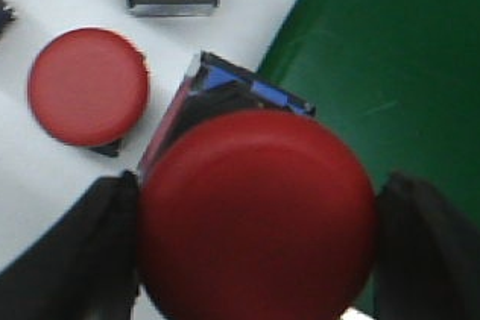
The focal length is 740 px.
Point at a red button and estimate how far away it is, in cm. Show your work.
Location: (255, 205)
Edge pixels: (140, 232), (375, 232)
Span in the image = 375 − 140 = 235 px
Actual span ≈ 3.7 cm
Distance from the camera = focal length × actual span / span in the image = 740 × 3.7 / 235 = 11.7 cm
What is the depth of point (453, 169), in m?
0.26
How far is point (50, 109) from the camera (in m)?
0.23
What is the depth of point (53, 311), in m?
0.08
